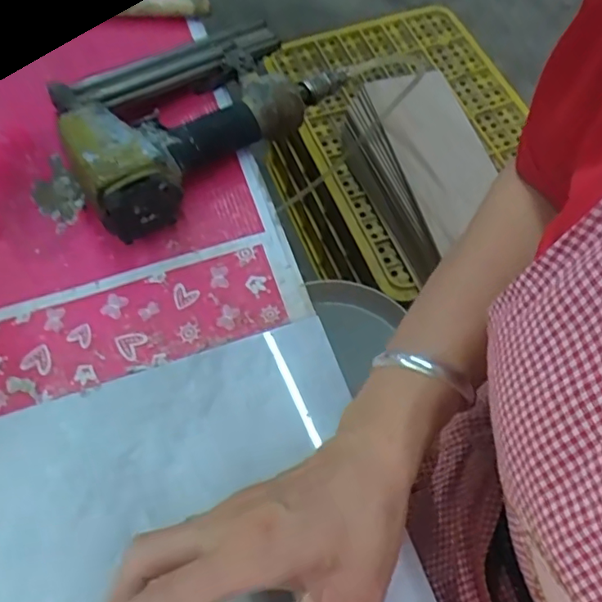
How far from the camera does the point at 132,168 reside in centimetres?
40.7

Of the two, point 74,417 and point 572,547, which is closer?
point 572,547

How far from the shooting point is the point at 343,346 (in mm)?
854

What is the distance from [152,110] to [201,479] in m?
0.316

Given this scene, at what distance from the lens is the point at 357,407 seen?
30.7 cm

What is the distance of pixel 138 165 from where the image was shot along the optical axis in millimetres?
409

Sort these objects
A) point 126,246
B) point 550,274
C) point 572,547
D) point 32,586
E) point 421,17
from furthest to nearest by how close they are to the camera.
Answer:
point 421,17 > point 126,246 > point 32,586 > point 550,274 > point 572,547

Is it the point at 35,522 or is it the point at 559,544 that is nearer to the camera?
the point at 559,544

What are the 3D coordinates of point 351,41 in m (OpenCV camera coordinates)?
(0.099, -0.512, 1.124)

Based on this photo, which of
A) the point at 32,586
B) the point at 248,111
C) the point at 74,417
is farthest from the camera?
the point at 248,111

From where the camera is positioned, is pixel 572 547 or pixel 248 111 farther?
pixel 248 111

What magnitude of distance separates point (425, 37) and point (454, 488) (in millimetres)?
1029

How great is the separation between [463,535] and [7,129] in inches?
19.22

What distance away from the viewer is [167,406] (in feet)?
1.244

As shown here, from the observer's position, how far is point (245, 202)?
466mm

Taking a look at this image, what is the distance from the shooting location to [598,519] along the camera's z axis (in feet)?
0.613

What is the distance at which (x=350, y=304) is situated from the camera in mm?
832

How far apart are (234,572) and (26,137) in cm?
41.3

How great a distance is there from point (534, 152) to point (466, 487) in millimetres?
214

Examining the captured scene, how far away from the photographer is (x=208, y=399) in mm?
379

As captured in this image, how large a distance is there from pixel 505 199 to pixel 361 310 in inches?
19.86

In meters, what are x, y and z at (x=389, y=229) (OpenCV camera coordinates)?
(0.136, -0.110, 0.875)

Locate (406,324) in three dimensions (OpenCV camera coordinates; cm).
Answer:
(6.2, 1.4, 33.9)
